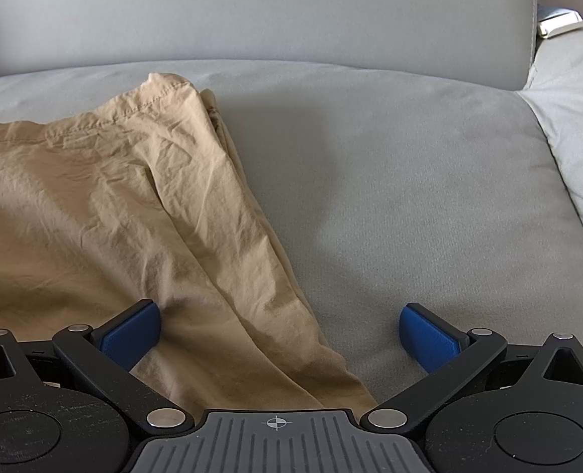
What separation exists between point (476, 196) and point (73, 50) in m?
0.411

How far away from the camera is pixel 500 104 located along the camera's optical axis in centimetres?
27.2

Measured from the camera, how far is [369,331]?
135 millimetres

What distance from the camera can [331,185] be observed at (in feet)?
0.617

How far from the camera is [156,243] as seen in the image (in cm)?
15.0

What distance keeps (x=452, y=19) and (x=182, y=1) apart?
0.246m

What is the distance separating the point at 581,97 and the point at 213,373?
0.354 metres

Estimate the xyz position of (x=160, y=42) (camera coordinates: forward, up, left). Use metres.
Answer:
(0.311, 0.188, 0.126)

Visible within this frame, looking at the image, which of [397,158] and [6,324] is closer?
[6,324]

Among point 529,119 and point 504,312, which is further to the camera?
point 529,119

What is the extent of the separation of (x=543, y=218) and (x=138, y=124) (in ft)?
0.768

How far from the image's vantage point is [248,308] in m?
0.138

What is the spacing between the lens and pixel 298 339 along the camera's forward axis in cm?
12.8

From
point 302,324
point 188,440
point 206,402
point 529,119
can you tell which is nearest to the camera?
point 188,440

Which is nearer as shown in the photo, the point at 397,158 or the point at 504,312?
the point at 504,312

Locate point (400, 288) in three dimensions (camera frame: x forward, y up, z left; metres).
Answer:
(0.148, -0.022, -0.045)

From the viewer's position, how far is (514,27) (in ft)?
0.858

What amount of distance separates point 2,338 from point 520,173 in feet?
0.887

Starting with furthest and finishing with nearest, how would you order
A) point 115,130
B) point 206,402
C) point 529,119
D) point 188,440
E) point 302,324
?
1. point 529,119
2. point 115,130
3. point 302,324
4. point 206,402
5. point 188,440

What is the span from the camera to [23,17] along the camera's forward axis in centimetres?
30.5

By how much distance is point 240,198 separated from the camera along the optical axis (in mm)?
164

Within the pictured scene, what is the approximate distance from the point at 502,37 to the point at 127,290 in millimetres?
355

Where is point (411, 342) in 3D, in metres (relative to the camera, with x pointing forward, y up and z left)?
(0.124, -0.037, -0.043)
